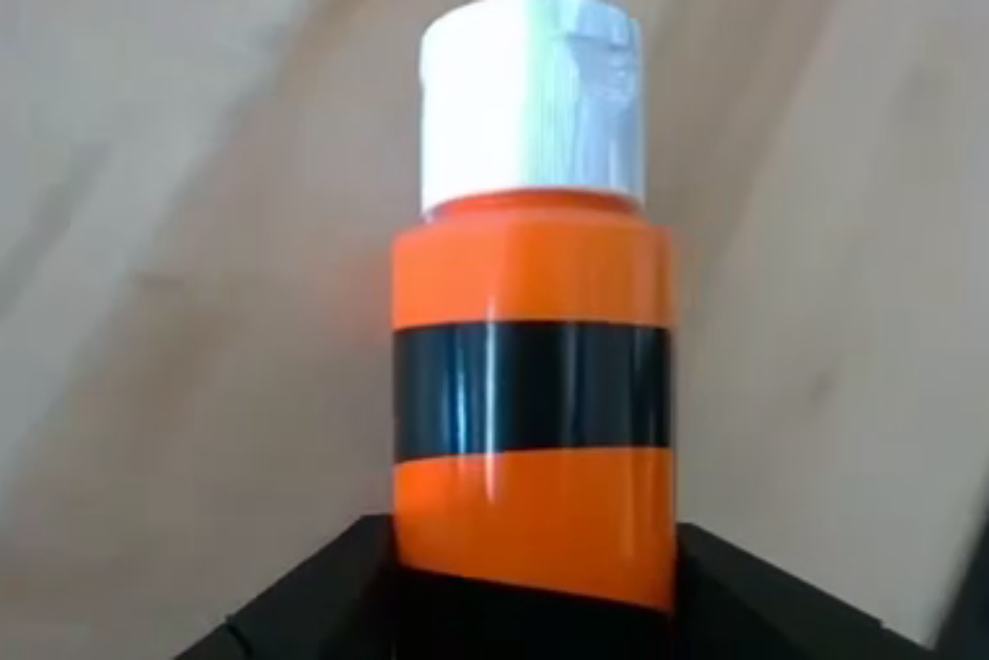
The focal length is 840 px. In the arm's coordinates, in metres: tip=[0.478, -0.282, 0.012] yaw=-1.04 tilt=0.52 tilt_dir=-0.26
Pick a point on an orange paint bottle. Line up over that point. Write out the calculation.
Orange paint bottle: at (534, 324)
Spot straight below the gripper: (527, 555)
Offset right in the image ≈ -0.011 m
Offset up in the image ≈ 0.027 m
Image right, in the arm's axes = (cos(yaw), sin(yaw)) = (cos(-1.04), sin(-1.04)) = (0.506, -0.862)
Image up, in the arm's axes = (-sin(yaw), cos(yaw)) = (0.862, 0.506)
Move = offset right × image right + offset up × image up = -0.011 × (0.506, -0.862) + 0.027 × (0.862, 0.506) = (0.018, 0.023) m
Target = tip + move = (0.478, -0.282) + (0.018, 0.023) = (0.496, -0.259) m
Length of the move = √(0.018² + 0.023²) = 0.029 m
Lined up before moving (within 0.02 m)? 0.029 ≥ 0.02, so no
